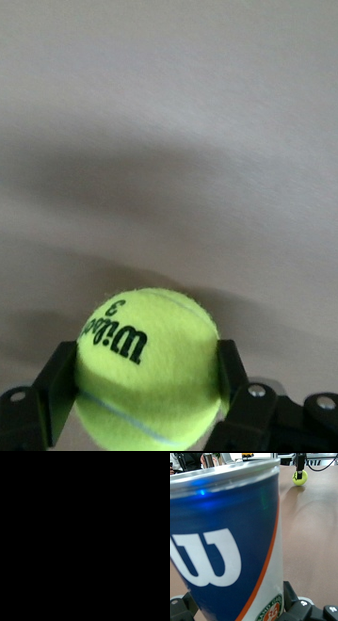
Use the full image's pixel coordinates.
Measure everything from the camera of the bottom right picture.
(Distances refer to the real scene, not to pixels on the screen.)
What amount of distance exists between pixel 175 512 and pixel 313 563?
0.914 ft

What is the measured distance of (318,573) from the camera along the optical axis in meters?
0.26

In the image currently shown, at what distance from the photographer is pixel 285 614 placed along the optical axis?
0.09 metres

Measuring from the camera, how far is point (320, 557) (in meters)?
0.29

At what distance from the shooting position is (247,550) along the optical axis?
0.08 meters

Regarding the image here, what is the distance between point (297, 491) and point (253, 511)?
61.2cm

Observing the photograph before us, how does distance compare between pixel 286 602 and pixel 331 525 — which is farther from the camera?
pixel 331 525

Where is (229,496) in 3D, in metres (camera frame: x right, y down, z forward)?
(-0.012, -0.019, 0.064)

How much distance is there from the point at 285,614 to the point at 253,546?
0.163ft

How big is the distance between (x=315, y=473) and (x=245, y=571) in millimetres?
941

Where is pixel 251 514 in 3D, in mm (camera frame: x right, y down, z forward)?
(-1, -12, 72)

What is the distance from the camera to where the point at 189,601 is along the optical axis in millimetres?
115

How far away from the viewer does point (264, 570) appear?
8.9cm

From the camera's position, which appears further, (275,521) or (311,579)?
(311,579)

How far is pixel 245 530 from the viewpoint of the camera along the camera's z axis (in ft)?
0.24

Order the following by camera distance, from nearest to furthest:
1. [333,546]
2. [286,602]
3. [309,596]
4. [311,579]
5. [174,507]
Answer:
1. [174,507]
2. [286,602]
3. [309,596]
4. [311,579]
5. [333,546]

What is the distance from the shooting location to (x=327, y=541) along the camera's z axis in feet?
1.09
